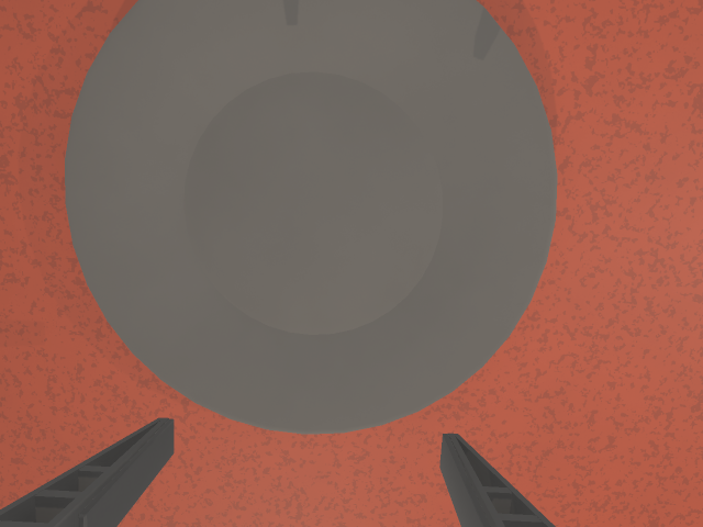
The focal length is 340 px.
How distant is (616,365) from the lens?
220 millimetres

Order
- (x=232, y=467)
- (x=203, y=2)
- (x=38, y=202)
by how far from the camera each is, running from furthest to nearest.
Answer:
1. (x=232, y=467)
2. (x=38, y=202)
3. (x=203, y=2)

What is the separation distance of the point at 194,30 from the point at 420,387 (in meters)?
0.234

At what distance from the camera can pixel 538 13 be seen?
0.619ft

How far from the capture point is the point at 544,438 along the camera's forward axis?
0.750 ft

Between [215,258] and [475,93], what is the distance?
176mm

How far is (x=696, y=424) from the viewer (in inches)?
8.87

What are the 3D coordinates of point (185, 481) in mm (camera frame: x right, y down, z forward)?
(-117, 153, 238)

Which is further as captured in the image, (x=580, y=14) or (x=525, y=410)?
(x=525, y=410)

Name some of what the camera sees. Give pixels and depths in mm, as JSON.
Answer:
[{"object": "plate", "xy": [311, 201], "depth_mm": 203}]

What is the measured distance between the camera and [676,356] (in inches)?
8.59

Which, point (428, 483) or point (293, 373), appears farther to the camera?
point (428, 483)

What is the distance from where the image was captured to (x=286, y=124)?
196mm

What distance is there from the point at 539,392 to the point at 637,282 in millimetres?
92

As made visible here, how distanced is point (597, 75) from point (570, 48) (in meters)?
0.021

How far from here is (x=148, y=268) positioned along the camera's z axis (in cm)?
20.2

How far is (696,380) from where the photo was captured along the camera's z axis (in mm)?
221

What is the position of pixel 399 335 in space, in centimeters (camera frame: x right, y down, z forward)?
(3.0, 4.4, 21.0)
